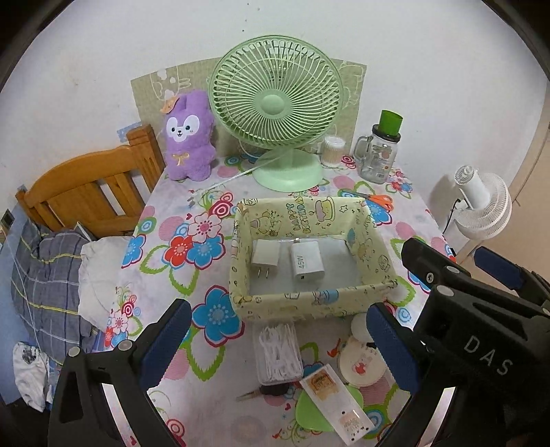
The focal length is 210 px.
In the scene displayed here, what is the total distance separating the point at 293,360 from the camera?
0.232m

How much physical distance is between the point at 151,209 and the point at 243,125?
29.3cm

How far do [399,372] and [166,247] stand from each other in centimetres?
40.4

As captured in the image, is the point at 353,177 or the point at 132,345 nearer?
the point at 132,345

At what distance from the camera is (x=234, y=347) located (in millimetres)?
266

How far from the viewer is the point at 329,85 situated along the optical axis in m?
0.248

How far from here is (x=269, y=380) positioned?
223 mm

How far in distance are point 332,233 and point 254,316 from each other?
0.637 feet

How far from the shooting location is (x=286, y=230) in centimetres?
34.3

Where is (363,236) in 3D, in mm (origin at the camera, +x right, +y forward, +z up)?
(130, 300, 6)

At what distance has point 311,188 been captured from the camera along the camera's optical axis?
1.533ft

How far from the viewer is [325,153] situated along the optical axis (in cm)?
50.4

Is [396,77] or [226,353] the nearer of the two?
[226,353]

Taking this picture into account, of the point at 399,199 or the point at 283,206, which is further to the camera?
the point at 399,199

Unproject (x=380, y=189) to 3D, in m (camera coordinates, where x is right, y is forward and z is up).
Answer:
(0.257, 0.477, 0.127)

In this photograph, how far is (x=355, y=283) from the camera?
31.7cm

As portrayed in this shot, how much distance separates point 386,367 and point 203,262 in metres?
0.342

